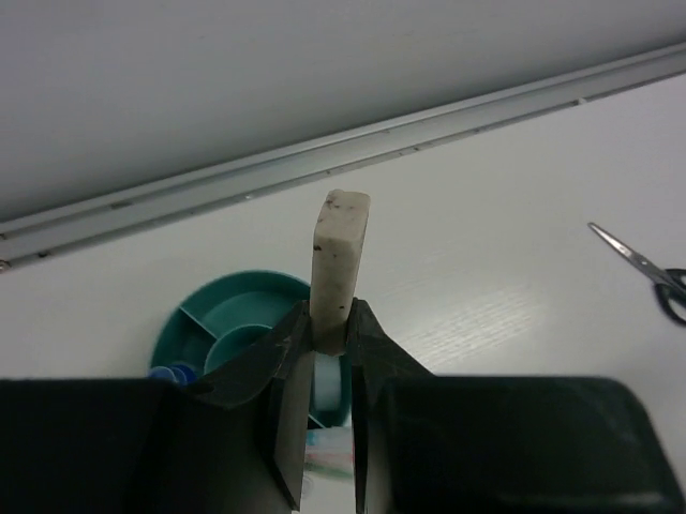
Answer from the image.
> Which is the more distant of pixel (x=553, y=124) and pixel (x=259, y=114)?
pixel (x=553, y=124)
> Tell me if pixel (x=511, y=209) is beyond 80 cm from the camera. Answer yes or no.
no
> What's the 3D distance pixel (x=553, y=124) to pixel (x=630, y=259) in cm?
18.1 cm
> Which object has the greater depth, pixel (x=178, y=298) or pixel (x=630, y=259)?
pixel (x=630, y=259)
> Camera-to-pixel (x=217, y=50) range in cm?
34.1 cm
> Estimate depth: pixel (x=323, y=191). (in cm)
44.6 cm
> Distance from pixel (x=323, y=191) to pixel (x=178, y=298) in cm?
18.1 cm
